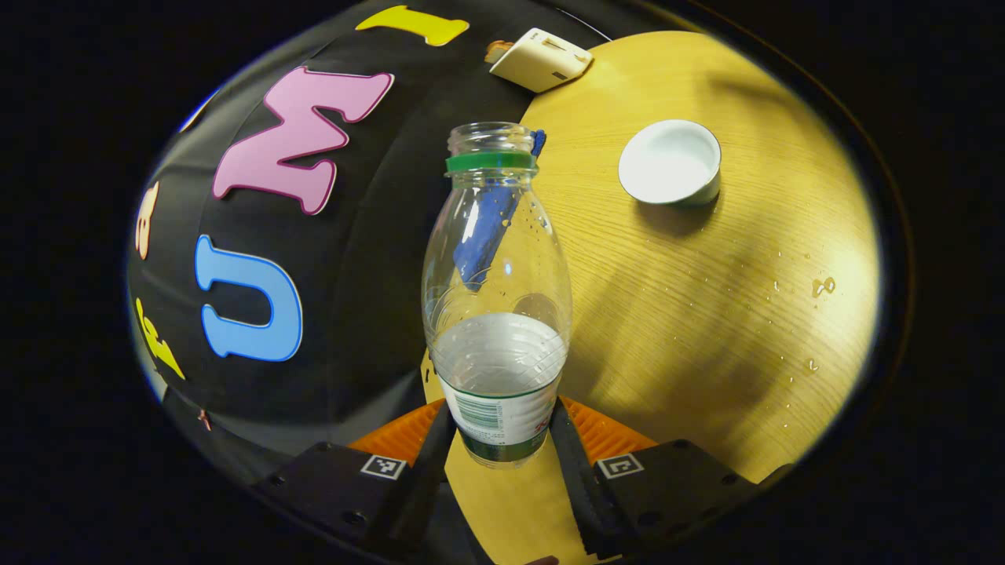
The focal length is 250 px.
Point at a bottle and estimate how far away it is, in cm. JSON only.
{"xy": [497, 289], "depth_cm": 7.7}
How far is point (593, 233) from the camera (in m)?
0.228
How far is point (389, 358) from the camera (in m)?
0.612
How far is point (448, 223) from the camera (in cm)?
7.8
